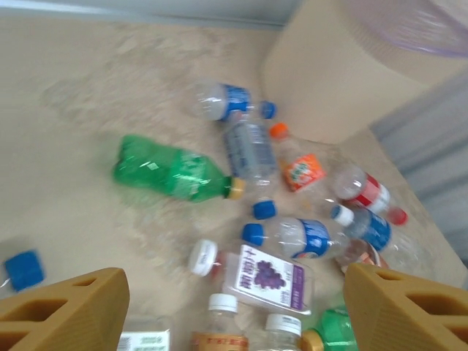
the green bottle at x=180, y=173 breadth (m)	0.057
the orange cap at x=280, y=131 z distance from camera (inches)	18.6
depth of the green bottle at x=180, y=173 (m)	0.325
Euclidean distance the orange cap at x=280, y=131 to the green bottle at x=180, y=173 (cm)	21.4
